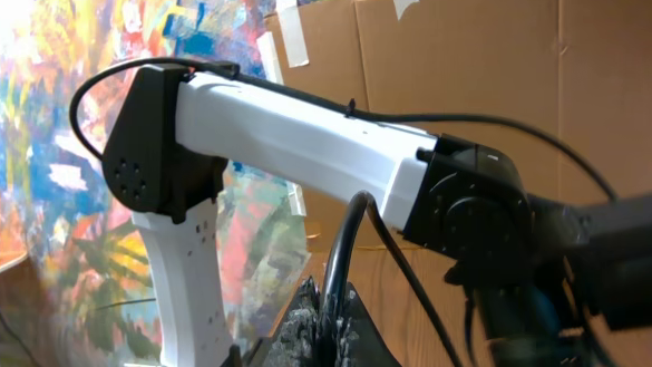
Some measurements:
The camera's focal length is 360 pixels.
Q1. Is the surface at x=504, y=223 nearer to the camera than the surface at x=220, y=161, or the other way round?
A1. the surface at x=504, y=223

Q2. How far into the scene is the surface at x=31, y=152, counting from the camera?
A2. 1160 millimeters

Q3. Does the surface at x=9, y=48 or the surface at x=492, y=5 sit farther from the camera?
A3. the surface at x=9, y=48

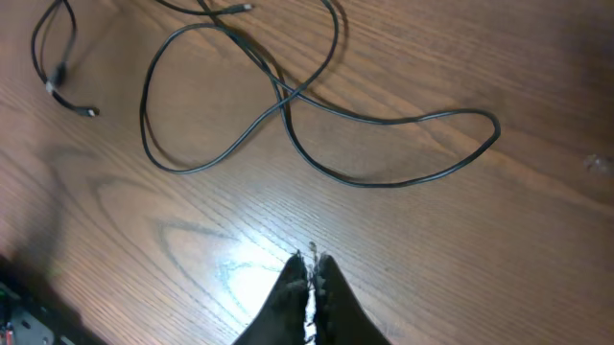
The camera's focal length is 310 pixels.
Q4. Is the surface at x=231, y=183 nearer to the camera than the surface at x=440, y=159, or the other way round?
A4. the surface at x=440, y=159

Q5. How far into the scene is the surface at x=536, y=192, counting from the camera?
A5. 284 millimeters

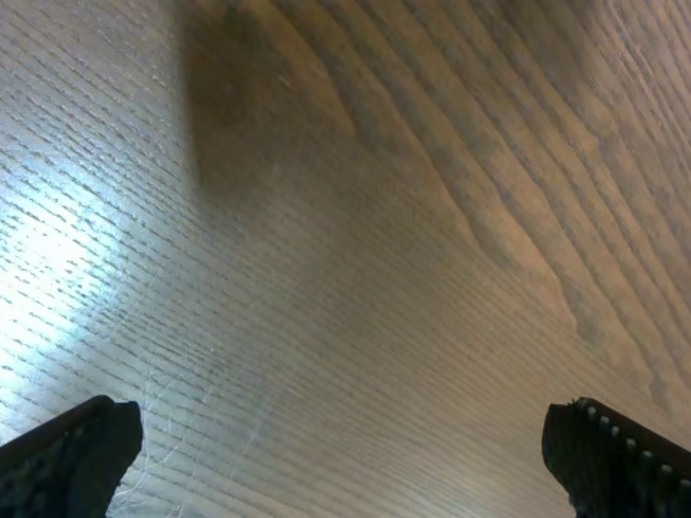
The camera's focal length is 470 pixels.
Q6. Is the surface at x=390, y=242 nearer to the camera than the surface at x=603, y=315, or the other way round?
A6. the surface at x=390, y=242

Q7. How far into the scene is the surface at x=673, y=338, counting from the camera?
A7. 271 millimeters

